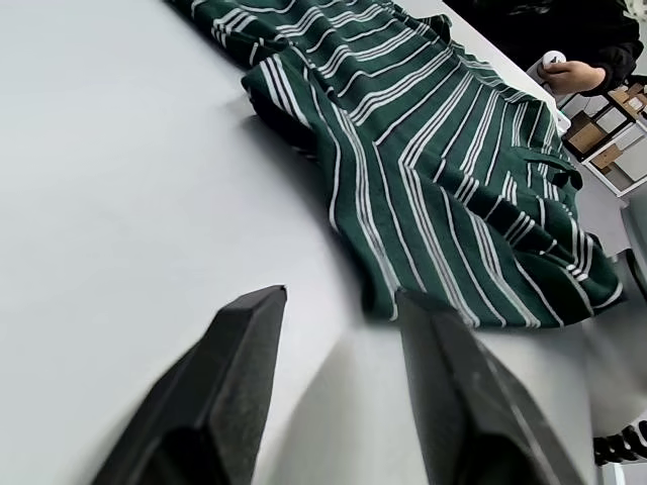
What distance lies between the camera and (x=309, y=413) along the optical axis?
4.17 inches

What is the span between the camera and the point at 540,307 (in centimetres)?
18.9

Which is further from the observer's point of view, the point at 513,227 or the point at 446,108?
the point at 446,108

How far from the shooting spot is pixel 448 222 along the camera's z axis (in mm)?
185

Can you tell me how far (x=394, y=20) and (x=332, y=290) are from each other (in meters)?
0.376

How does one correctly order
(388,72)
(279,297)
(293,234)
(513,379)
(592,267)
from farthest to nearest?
(388,72) → (592,267) → (293,234) → (279,297) → (513,379)

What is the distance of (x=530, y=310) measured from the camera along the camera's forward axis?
182mm

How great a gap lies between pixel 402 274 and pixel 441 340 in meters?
0.085

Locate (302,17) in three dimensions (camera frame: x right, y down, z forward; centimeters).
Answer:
(-2.3, -19.7, 24.4)

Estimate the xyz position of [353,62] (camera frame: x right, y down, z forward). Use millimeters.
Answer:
(17, -157, 237)

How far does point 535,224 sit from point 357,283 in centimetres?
14.8

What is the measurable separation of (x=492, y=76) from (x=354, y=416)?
0.505 metres

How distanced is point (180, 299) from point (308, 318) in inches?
1.90

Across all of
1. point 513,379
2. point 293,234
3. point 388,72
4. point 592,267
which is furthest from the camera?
point 388,72

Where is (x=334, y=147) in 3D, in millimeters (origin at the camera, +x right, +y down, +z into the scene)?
(1, -60, 157)

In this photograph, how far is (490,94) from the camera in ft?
1.286

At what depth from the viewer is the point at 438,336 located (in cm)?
6.8

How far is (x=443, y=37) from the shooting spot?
401 millimetres

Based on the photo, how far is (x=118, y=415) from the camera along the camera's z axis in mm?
84

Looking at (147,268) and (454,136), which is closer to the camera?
(147,268)

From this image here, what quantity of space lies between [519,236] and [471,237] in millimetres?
45

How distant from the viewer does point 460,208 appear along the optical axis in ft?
0.647

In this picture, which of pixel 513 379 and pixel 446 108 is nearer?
pixel 513 379
